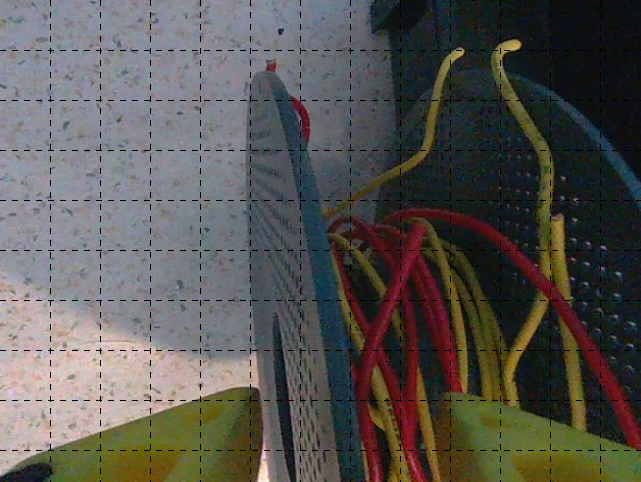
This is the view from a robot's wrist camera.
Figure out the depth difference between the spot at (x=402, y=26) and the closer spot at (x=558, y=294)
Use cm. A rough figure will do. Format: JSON {"value_cm": 14}
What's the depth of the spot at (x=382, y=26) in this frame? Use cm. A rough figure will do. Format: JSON {"value_cm": 26}
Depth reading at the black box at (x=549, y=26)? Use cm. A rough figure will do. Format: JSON {"value_cm": 28}
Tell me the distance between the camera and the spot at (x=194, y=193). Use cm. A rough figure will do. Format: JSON {"value_cm": 25}
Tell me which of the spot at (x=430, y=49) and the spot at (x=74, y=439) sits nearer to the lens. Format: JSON {"value": "spot at (x=430, y=49)"}
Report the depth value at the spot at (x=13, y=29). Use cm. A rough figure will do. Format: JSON {"value_cm": 23}
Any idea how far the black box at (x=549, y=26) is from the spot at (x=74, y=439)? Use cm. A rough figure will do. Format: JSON {"value_cm": 33}
